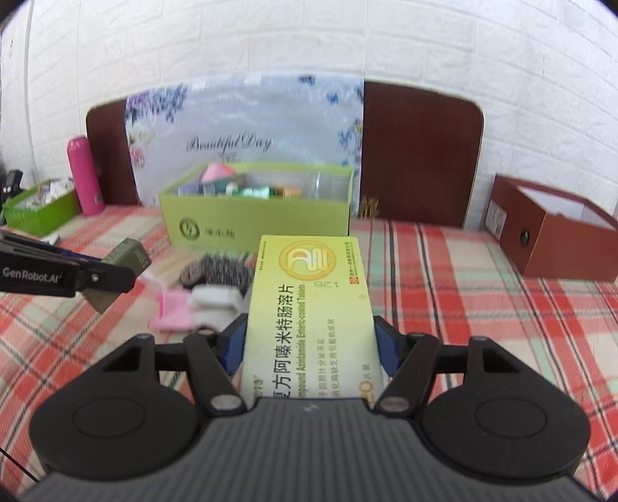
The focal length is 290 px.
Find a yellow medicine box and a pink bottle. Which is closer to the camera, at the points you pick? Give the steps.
Yellow medicine box: at (309, 293), depth ≈ 14.4 cm
Pink bottle: at (85, 178), depth ≈ 50.5 cm
Comparison: 14.4 < 50.5
Closer: yellow medicine box
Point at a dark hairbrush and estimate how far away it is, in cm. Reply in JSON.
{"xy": [219, 270], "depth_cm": 30.2}
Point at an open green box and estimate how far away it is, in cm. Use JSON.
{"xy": [262, 220], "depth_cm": 37.2}
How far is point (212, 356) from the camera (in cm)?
7.8
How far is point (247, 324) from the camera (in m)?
0.129
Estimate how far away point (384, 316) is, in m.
0.312
